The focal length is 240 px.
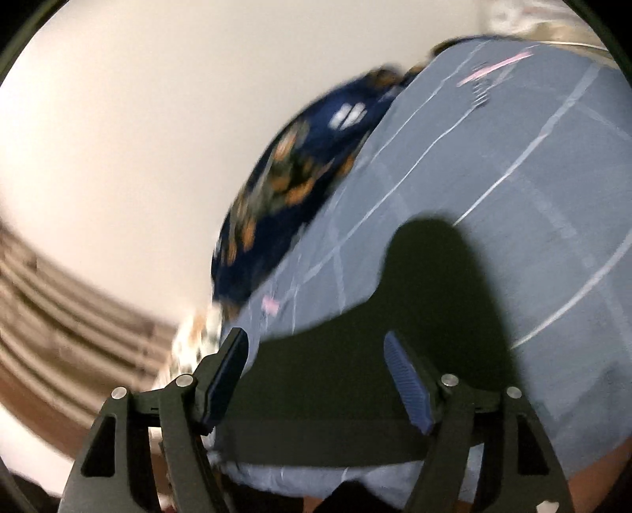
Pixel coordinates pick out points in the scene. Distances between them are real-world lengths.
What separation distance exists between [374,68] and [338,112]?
0.575ft

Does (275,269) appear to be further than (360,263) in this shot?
Yes

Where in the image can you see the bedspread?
[514, 158]

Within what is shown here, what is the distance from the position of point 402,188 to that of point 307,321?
0.239 m

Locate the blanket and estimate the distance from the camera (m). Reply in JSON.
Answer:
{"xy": [300, 158], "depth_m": 0.464}

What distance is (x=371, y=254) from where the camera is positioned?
303 millimetres

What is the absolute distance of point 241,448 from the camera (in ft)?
1.142

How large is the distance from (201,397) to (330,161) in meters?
0.475

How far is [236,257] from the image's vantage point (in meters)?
0.638

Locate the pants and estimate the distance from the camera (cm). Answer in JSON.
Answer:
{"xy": [395, 316], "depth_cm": 22.1}

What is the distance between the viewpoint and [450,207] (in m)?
0.213

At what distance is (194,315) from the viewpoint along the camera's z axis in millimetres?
1037

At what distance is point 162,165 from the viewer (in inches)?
23.31

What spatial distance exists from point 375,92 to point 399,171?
299 millimetres

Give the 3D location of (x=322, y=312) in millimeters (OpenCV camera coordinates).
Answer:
(11, 62, 344)

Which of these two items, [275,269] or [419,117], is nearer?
[419,117]

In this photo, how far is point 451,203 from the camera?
0.214 metres

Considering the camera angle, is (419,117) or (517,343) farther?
(419,117)

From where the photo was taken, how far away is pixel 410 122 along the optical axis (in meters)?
0.334

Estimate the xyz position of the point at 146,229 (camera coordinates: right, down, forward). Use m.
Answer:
(-0.627, -0.146, 0.743)
